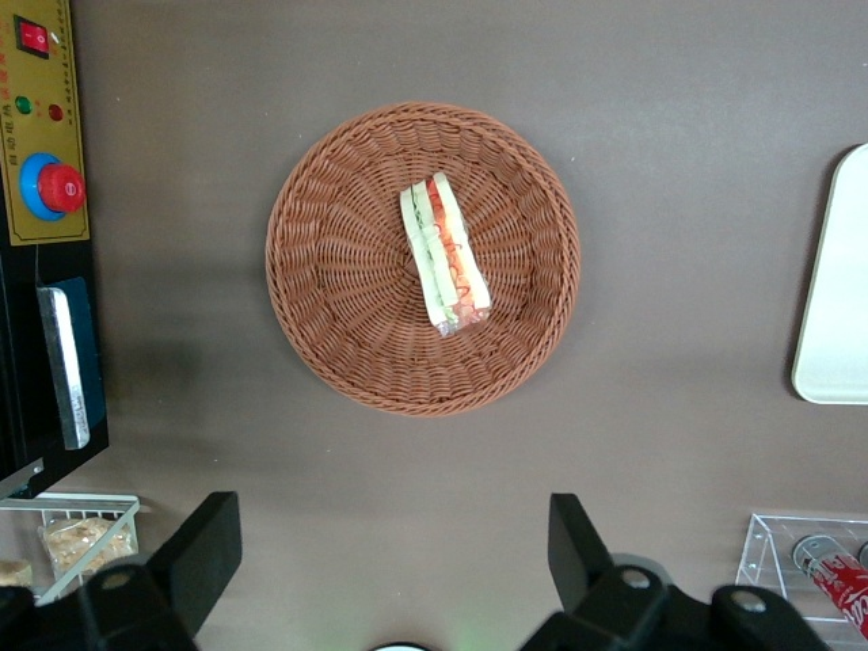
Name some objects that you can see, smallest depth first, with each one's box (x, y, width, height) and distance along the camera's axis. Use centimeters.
- wrapped sandwich: [400, 172, 91, 164], 42.5 cm
- brown wicker basket: [266, 103, 313, 313], 54.0 cm
- white plastic tray: [792, 145, 76, 259], 54.5 cm
- red soda can: [792, 534, 76, 105], 56.3 cm
- packaged bread: [41, 517, 97, 57], 59.8 cm
- white wire basket: [0, 492, 140, 113], 61.0 cm
- white wire basket: [735, 514, 133, 137], 61.9 cm

